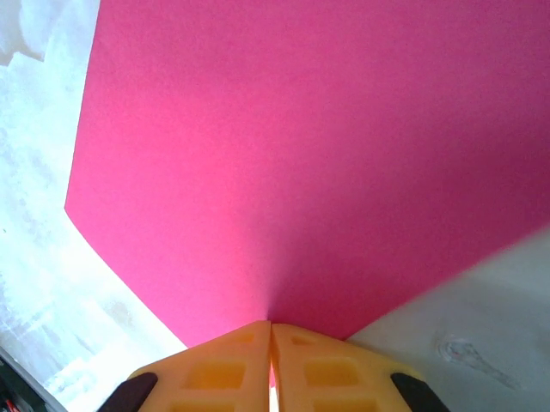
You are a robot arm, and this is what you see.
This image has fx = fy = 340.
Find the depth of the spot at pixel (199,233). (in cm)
9.3

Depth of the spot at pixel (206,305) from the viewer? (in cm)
10.4

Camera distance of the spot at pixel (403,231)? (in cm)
6.0

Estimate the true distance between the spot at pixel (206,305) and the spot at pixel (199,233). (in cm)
2.5

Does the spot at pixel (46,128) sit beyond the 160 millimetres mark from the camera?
no

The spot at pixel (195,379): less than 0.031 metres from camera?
no

